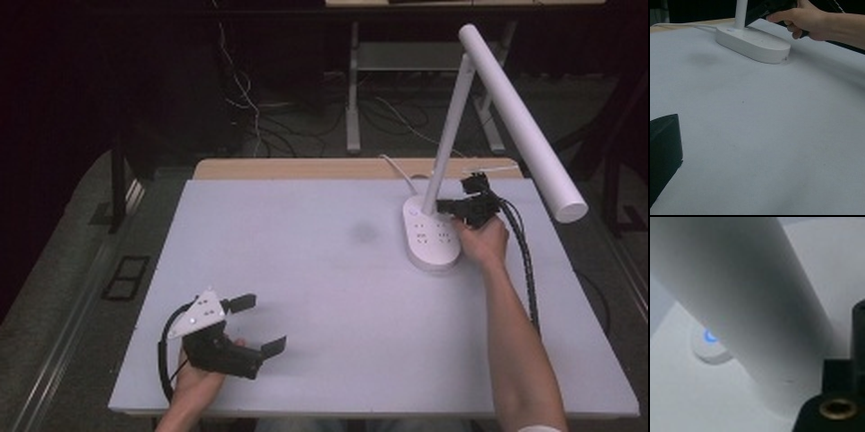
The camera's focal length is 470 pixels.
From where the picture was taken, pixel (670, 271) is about 7 centimetres away.
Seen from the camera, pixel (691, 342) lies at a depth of 13 centimetres.
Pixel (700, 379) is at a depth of 13 centimetres.
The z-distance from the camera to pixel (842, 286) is 13 centimetres.
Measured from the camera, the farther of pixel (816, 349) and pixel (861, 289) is pixel (861, 289).
